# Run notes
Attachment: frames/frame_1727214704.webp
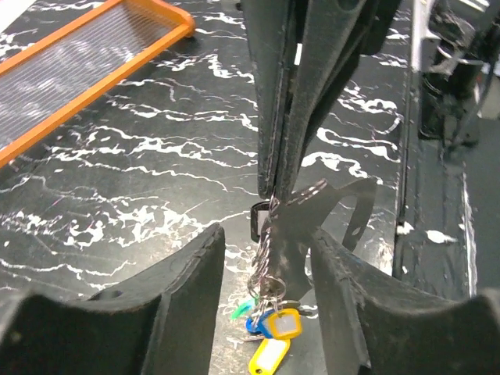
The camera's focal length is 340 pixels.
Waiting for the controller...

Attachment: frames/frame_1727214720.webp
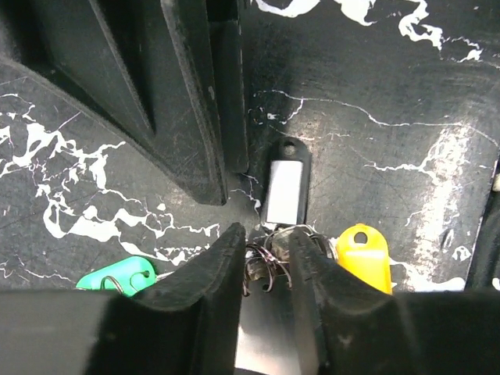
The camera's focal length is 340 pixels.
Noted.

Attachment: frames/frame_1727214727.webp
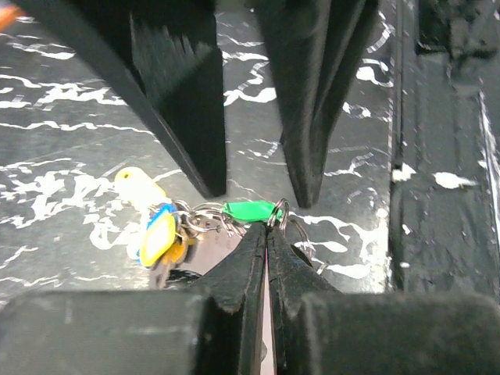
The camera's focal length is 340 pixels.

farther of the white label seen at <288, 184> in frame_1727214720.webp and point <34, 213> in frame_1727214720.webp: Point <34, 213> in frame_1727214720.webp.
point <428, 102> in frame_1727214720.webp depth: 149 mm.
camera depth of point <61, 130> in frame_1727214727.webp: 318 mm.
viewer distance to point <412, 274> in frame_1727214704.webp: 321 mm.
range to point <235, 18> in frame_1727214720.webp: 134 mm.
